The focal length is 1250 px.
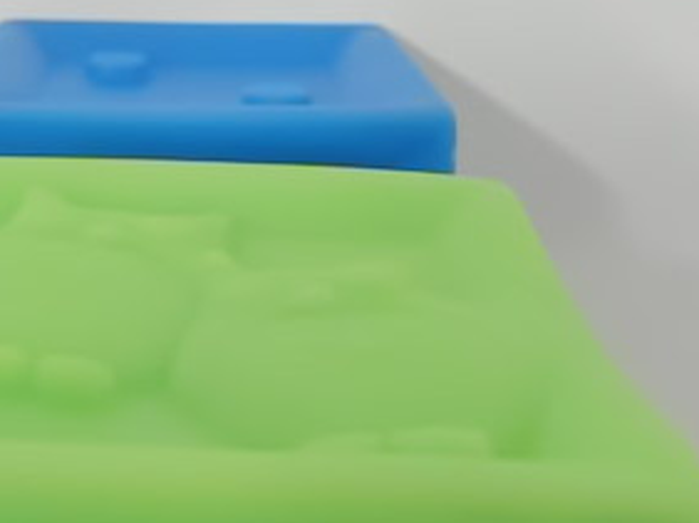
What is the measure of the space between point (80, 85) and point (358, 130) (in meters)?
0.030

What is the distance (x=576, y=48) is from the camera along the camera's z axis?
175 millimetres

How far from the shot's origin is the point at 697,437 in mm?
197

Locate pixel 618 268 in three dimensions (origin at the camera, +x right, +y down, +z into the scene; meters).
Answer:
(0.038, 0.001, 0.186)

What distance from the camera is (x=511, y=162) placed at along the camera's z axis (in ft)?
0.588

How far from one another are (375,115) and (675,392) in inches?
3.65

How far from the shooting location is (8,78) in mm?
126

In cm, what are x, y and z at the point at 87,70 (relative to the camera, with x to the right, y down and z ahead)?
(-2.8, -2.1, 13.4)

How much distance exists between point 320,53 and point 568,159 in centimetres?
4.4

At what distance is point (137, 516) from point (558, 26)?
0.403 feet

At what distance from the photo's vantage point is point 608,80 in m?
0.177

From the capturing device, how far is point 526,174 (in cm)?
18.0

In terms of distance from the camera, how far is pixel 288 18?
0.554ft

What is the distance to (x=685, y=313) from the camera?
0.190 meters

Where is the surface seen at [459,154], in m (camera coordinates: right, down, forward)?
(0.015, -0.015, 0.178)

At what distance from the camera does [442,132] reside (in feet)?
0.394

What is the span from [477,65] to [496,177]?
0.054ft
